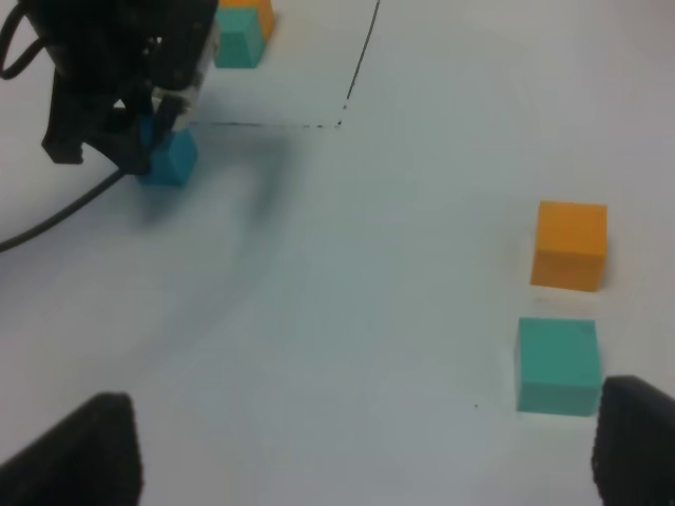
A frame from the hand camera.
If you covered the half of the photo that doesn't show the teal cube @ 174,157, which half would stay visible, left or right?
left

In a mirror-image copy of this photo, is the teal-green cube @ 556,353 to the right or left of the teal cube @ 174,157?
left

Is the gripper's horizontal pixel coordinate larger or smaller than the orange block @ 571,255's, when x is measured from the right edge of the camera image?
larger

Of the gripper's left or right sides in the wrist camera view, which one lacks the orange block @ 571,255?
left

